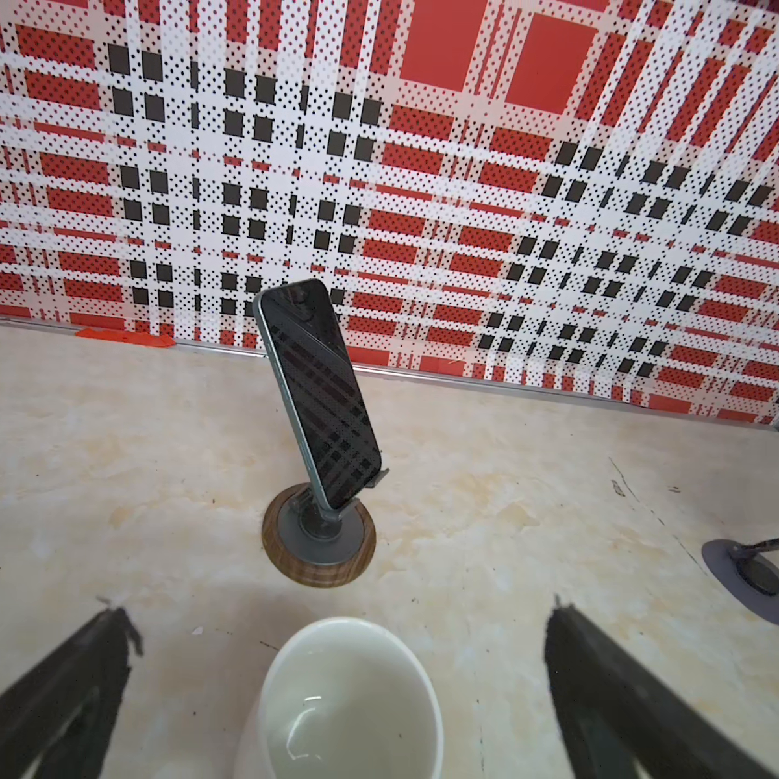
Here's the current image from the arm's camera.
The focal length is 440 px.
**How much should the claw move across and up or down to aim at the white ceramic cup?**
1.0 cm to the left / 18.6 cm down

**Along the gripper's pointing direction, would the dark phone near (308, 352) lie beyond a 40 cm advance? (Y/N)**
N

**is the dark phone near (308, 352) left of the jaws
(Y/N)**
Y

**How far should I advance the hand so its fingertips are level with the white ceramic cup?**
8.2 cm

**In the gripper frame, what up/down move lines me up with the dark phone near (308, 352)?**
2.9 cm down

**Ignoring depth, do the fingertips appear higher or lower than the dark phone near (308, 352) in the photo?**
lower

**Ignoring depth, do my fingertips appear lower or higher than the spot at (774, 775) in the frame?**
higher

